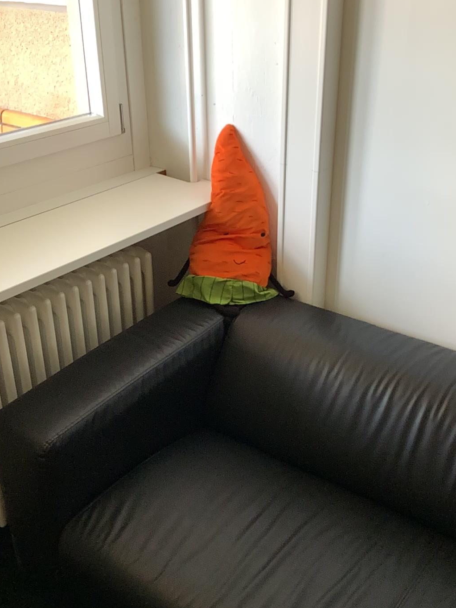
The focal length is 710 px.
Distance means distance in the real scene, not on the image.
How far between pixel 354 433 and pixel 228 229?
26.6 inches

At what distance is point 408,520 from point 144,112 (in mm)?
1425

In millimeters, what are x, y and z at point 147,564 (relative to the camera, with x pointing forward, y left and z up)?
(1490, 167, -540)

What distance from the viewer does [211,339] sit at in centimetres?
193

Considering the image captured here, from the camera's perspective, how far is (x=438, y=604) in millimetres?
1404

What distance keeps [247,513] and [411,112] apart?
102 cm

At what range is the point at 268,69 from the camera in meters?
1.86

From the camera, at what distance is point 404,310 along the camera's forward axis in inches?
75.0

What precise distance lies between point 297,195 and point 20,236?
2.41 ft

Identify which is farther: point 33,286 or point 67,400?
point 67,400

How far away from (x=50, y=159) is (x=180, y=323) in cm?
59

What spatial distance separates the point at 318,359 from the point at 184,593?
64 centimetres

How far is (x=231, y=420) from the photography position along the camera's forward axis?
1.92 meters

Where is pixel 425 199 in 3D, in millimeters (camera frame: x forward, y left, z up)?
(1741, -488, 259)

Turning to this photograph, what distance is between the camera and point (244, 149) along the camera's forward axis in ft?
6.62

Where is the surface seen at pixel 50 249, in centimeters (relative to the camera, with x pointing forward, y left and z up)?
(170, 42, 13)

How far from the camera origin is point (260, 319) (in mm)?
1913

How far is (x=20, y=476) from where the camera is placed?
1.59 metres

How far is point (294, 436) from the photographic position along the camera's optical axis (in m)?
1.81
